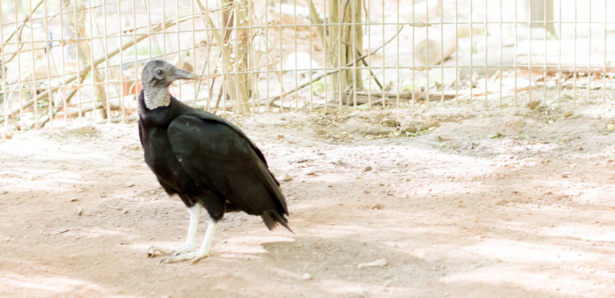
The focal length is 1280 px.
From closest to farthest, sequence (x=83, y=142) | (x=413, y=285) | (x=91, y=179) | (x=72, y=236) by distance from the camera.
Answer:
(x=413, y=285) → (x=72, y=236) → (x=91, y=179) → (x=83, y=142)

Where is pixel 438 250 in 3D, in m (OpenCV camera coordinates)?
(0.76, 0.59, 7.43)

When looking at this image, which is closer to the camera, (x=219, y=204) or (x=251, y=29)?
(x=219, y=204)

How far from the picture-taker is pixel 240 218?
30.0ft

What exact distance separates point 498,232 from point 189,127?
2174 mm

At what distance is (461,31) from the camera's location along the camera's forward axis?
110 feet

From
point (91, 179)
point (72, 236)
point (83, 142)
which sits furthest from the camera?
point (83, 142)

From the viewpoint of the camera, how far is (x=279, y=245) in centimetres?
788

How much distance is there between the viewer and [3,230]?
8789mm

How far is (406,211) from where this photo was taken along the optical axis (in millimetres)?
9062

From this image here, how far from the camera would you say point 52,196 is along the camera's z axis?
10281 mm

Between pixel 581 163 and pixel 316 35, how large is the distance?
886 inches

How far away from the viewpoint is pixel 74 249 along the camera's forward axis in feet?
26.4

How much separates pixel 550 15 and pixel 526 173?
709 inches

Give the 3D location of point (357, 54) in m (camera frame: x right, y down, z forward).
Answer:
(0.71, -1.36, 18.31)

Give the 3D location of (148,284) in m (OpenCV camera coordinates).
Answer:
(-0.86, 0.73, 6.89)

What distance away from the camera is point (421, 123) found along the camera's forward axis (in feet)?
46.9

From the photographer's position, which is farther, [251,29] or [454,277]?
[251,29]

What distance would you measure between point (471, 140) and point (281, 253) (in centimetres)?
565

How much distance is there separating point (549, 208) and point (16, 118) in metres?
14.6

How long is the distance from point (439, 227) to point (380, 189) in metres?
1.90

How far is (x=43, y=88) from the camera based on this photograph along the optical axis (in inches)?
548

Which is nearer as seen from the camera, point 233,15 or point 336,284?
point 336,284
